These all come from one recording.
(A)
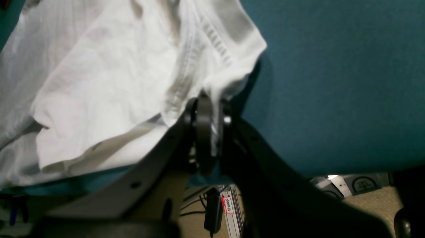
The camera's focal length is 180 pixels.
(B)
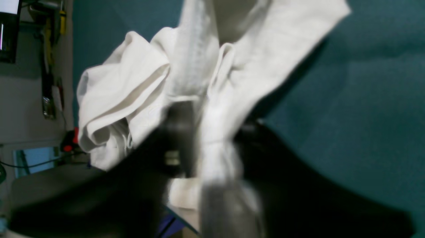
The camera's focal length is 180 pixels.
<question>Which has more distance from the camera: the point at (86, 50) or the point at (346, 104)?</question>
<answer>the point at (86, 50)</answer>
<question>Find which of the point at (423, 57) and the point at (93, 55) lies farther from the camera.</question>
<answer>the point at (93, 55)</answer>
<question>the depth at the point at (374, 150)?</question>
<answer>about 8.9 centimetres</answer>
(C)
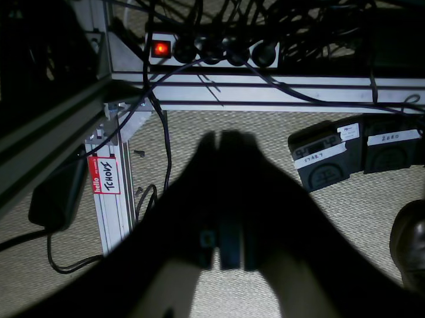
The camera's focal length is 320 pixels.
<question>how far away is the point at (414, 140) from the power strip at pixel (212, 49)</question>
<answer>about 37.0 centimetres</answer>
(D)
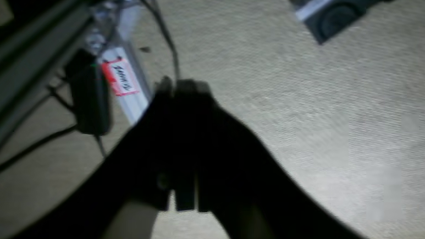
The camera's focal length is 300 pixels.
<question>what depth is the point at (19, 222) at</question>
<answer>about 98.6 centimetres</answer>
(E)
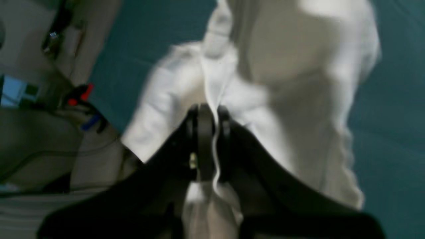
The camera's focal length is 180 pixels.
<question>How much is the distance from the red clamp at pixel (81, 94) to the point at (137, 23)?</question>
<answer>about 27.8 centimetres</answer>
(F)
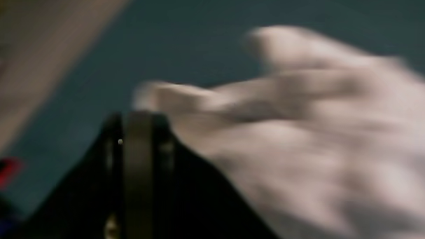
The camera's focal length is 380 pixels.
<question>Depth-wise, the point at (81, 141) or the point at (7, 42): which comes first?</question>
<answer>the point at (81, 141)</answer>
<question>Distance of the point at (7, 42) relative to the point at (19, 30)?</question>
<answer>about 3.7 centimetres</answer>
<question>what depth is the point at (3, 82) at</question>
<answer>about 67.5 centimetres</answer>
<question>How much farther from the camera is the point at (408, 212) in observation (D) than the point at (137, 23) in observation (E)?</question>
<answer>39.0 centimetres</answer>
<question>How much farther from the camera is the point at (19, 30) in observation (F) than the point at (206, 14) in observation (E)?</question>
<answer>45.8 centimetres</answer>
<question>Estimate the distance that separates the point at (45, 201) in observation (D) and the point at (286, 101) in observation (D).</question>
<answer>about 80.3 centimetres</answer>
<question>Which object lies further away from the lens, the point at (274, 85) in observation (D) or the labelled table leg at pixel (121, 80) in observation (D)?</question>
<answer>the point at (274, 85) in observation (D)</answer>
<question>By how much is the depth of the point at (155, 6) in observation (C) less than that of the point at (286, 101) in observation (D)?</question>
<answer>20.4 centimetres</answer>
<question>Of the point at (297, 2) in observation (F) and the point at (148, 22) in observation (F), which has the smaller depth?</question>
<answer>the point at (297, 2) in observation (F)</answer>
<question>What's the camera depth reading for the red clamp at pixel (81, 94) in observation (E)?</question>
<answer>about 54.8 centimetres</answer>
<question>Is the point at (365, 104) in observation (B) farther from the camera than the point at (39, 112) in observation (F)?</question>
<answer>no</answer>
